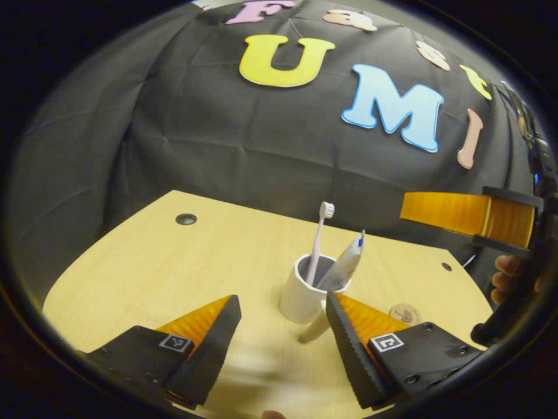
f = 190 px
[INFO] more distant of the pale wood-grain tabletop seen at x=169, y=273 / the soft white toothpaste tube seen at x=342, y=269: The pale wood-grain tabletop.
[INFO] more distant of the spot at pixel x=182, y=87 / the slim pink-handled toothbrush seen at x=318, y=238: The spot at pixel x=182, y=87.
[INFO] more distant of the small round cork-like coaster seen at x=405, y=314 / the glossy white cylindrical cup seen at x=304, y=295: The small round cork-like coaster.
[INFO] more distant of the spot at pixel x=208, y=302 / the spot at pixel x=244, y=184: The spot at pixel x=244, y=184.
